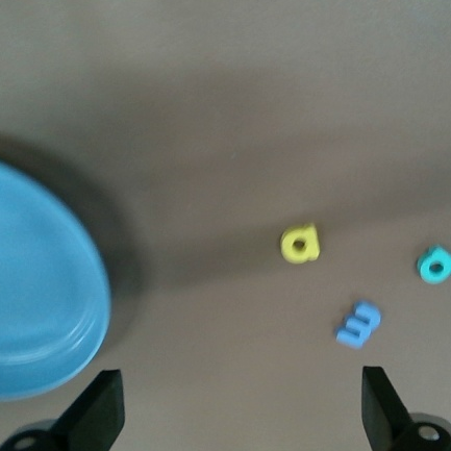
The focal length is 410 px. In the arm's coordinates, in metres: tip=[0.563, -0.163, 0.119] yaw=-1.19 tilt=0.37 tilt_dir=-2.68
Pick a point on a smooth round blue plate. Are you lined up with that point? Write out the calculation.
Smooth round blue plate: at (5, 292)
Going straight down, the gripper lands at: (247, 229)
Error right in the image ≈ -0.178 m
Error up in the image ≈ -0.041 m
Image right, in the arm's axes = (cos(yaw), sin(yaw)) = (cos(-1.19), sin(-1.19)) = (0.372, -0.928)
Image up, in the arm's axes = (-sin(yaw), cos(yaw)) = (0.928, 0.372)
Move = error right * image right + error up * image up = -0.178 * (0.372, -0.928) + (-0.041) * (0.928, 0.372) = (-0.104, 0.150) m
Target = tip + move = (0.563, -0.163) + (-0.104, 0.150) = (0.459, -0.013) m
Distance to move = sqrt((-0.104)^2 + 0.150^2) = 0.183 m
Lined up (within 0.02 m)? 0.183 >= 0.02, so no
